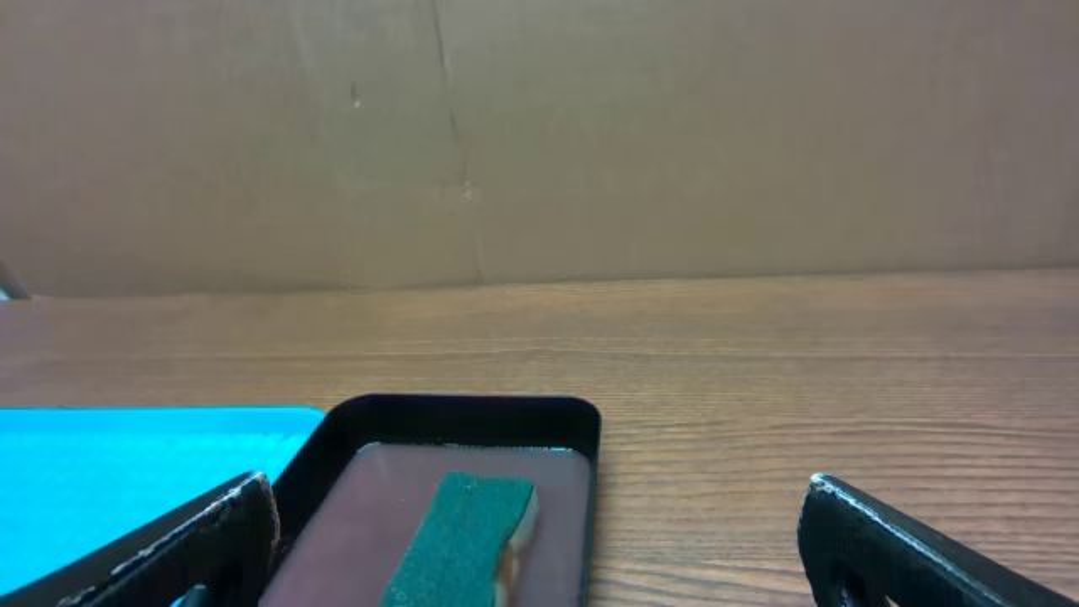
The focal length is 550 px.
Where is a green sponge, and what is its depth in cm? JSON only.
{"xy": [459, 567], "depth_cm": 26.4}
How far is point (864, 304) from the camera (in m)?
0.519
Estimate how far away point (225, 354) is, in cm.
56.1
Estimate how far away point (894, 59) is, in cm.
48.8
